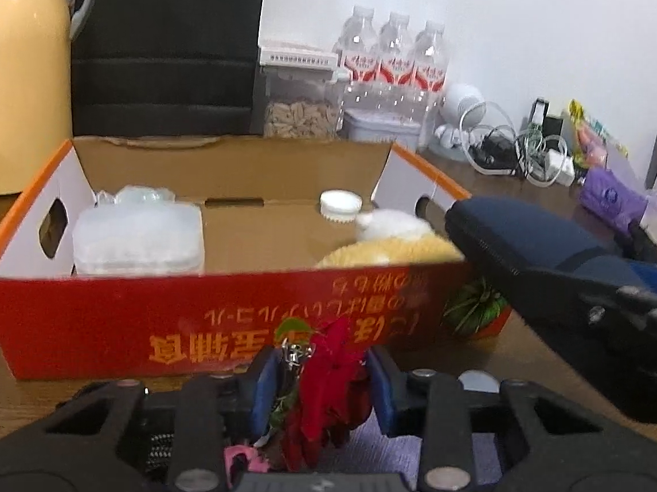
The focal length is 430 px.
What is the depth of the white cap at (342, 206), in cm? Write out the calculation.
True size ≈ 3.9 cm
Endpoints: (320, 203), (360, 209)
Size in the image = √((360 - 320)² + (209 - 203)²) = 40 px
Depth = focal length × true size / size in the image = 430 × 3.9 / 40 = 41.9 cm
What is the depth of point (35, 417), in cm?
17.2
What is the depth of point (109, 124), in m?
0.500
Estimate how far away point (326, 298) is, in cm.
21.7
